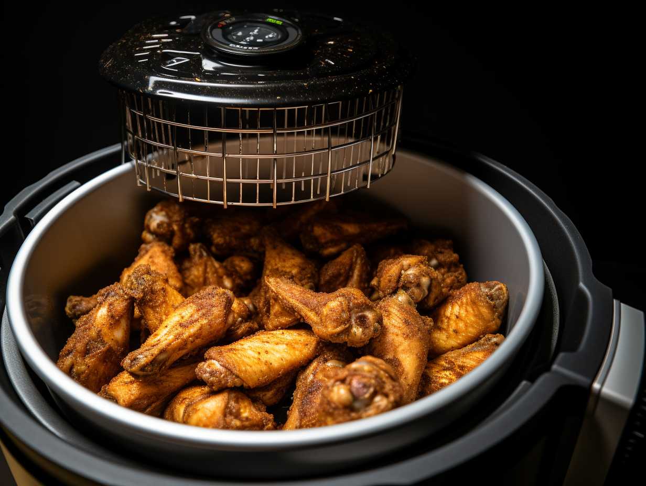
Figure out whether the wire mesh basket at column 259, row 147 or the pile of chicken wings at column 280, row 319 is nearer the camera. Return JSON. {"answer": "pile of chicken wings"}
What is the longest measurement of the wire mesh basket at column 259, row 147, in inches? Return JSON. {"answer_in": 6.9}
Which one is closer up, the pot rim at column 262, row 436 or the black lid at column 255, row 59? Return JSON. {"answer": "pot rim"}
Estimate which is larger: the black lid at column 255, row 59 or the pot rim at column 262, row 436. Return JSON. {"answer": "pot rim"}
